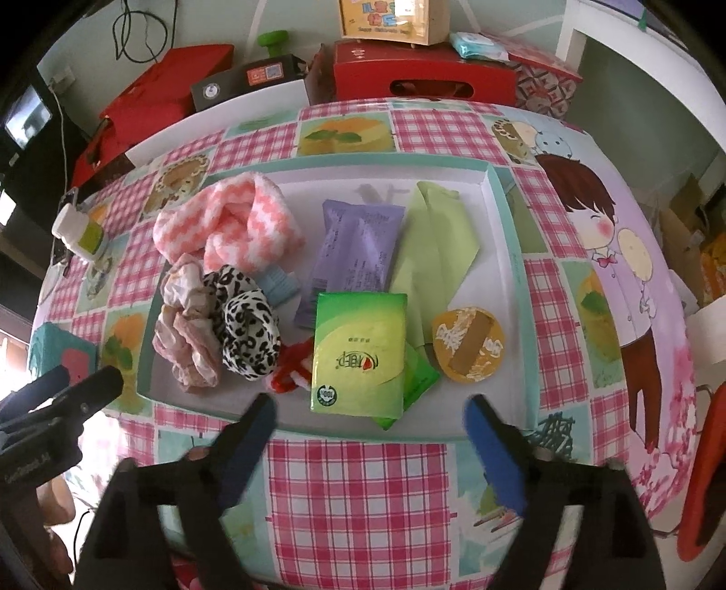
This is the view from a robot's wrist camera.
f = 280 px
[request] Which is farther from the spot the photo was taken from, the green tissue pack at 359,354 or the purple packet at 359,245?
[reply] The purple packet
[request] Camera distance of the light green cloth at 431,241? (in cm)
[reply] 20.3 centimeters
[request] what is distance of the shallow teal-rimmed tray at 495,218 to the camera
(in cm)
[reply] 21.6 centimeters
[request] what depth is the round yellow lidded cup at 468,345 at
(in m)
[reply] 0.168 meters
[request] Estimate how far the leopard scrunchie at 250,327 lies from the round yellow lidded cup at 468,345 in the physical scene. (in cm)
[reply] 13.3 centimeters
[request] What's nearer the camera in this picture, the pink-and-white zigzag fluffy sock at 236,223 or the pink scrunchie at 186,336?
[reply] The pink scrunchie
